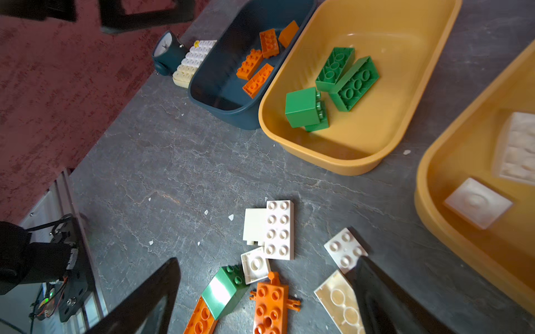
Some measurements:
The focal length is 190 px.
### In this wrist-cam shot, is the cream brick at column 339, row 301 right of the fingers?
Yes

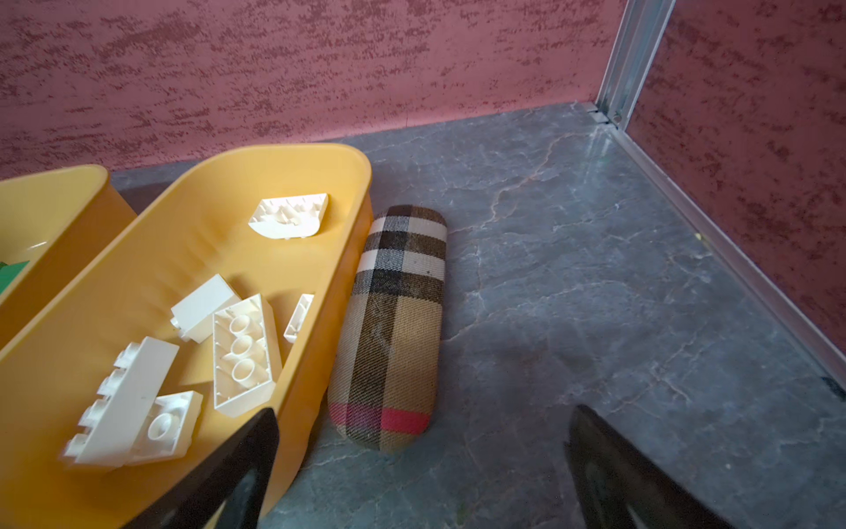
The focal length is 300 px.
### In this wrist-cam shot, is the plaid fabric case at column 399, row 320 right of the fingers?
No

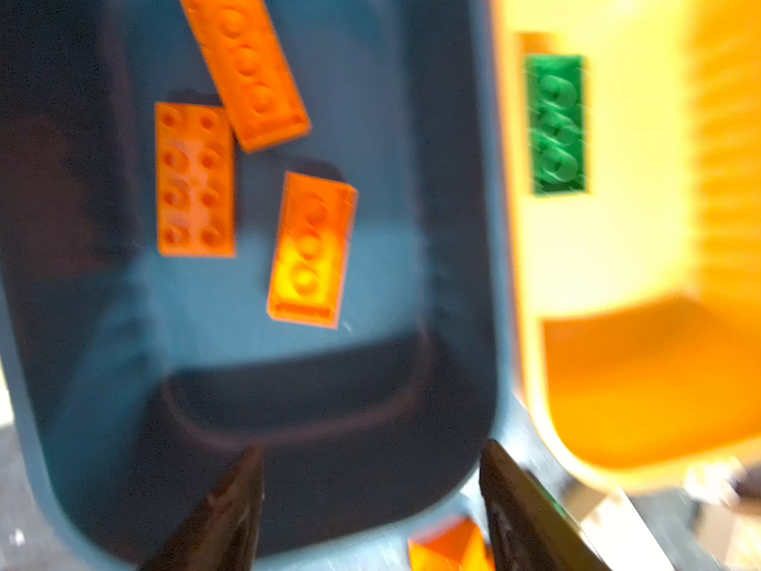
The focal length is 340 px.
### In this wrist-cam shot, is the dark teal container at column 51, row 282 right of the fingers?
No

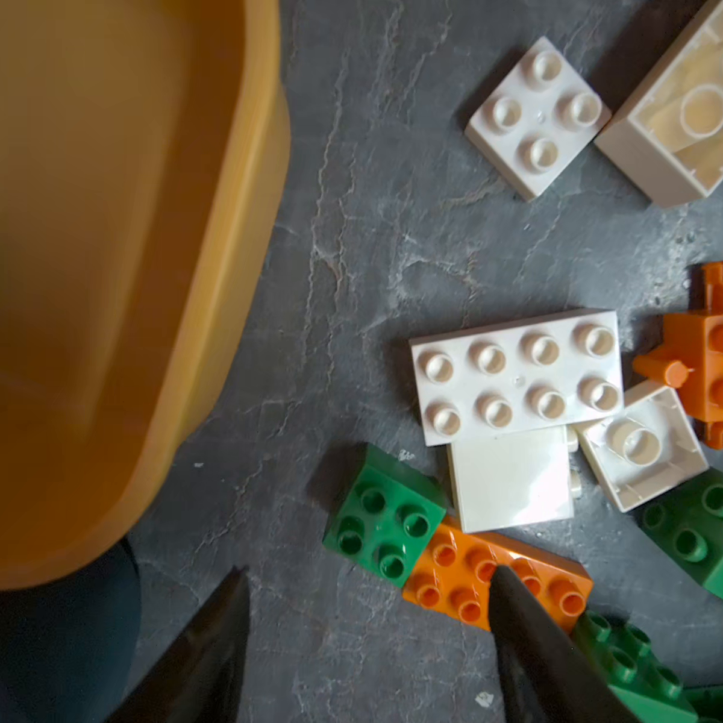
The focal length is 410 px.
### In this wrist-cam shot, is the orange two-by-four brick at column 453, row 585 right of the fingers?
Yes

